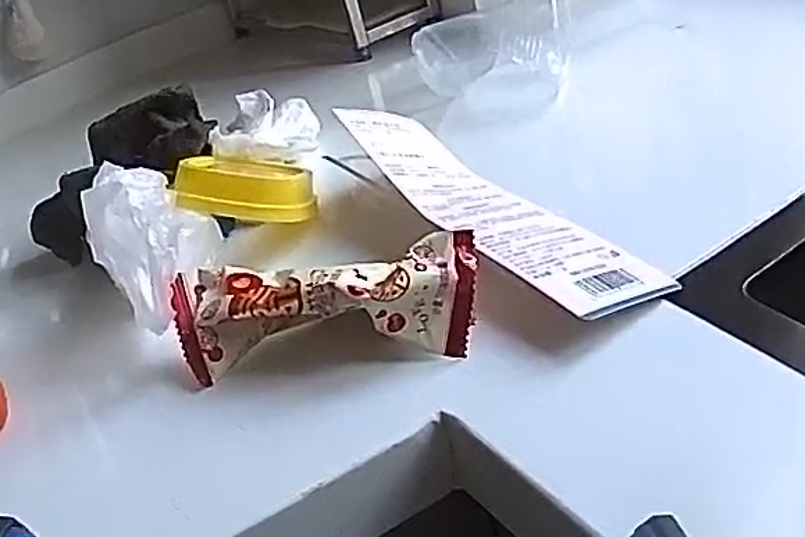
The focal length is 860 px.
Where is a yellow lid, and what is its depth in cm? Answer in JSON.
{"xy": [207, 184], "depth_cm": 38.8}
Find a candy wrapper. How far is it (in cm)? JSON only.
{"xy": [416, 297], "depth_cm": 30.3}
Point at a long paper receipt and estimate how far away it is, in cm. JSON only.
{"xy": [579, 271], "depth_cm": 31.0}
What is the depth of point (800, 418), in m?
0.23
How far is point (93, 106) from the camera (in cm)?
72.2
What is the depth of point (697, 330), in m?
0.28
